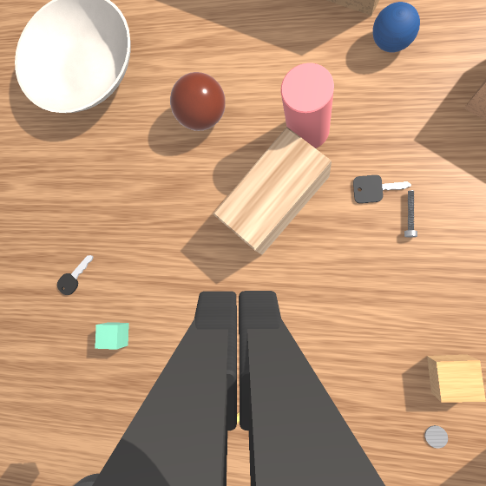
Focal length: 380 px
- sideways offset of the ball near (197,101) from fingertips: Left: 38mm
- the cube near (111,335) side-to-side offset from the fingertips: Left: 129mm
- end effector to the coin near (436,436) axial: 167mm
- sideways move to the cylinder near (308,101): Right: 58mm
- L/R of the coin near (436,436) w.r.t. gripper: Right
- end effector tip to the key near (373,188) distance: 303mm
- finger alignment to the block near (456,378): Right: 185mm, down: 157mm
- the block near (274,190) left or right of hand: Right
